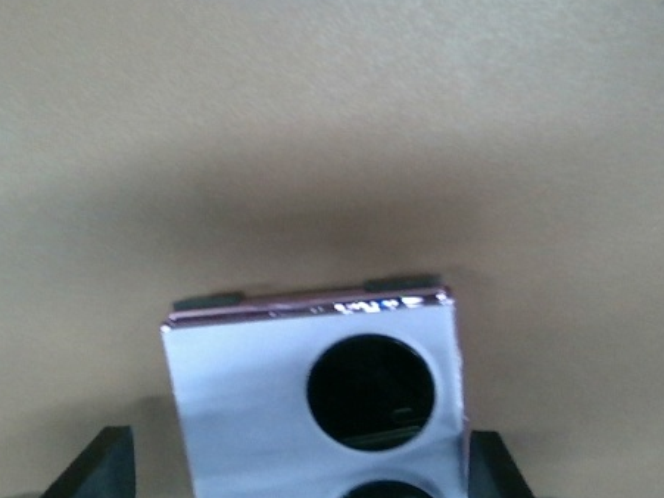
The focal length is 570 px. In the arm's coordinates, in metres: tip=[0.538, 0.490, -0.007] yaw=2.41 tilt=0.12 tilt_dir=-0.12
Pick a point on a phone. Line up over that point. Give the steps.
Phone: at (321, 401)
Going straight down, the gripper lands at: (306, 441)
Error right in the image ≈ 0.007 m
Error up in the image ≈ 0.021 m
Image right, in the arm's axes = (cos(yaw), sin(yaw)) = (cos(2.41), sin(2.41)) = (-0.744, 0.668)
Image up, in the arm's axes = (-sin(yaw), cos(yaw)) = (-0.668, -0.744)
Move = error right × image right + error up × image up = 0.007 × (-0.744, 0.668) + 0.021 × (-0.668, -0.744) = (-0.019, -0.011) m
Target = tip + move = (0.538, 0.490) + (-0.019, -0.011) = (0.519, 0.479) m
Distance to move = √((-0.019)² + (-0.011)²) = 0.022 m
Lined up to begin with (within 0.02 m)? 0.022 ≥ 0.02, so no
